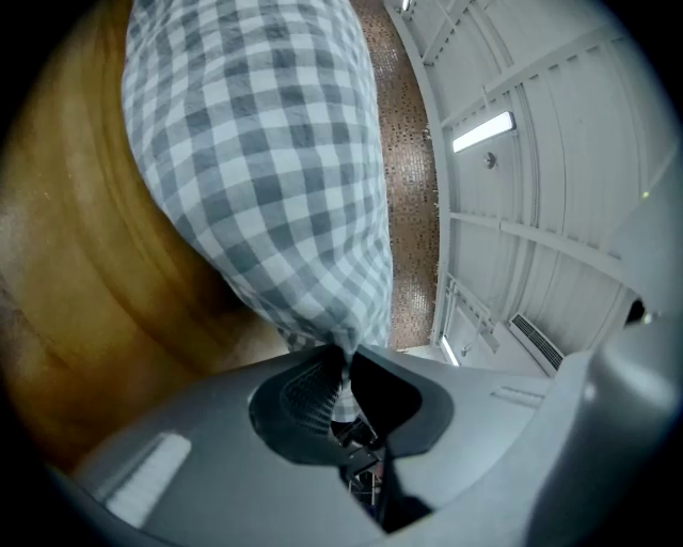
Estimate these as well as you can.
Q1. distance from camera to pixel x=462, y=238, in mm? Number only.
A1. 2770

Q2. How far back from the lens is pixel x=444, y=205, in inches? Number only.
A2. 101.4

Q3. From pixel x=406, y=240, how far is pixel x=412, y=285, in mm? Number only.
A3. 1051

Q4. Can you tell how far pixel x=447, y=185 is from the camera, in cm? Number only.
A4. 241.0

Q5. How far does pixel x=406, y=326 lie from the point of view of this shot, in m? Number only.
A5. 3.934

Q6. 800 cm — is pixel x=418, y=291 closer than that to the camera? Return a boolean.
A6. true

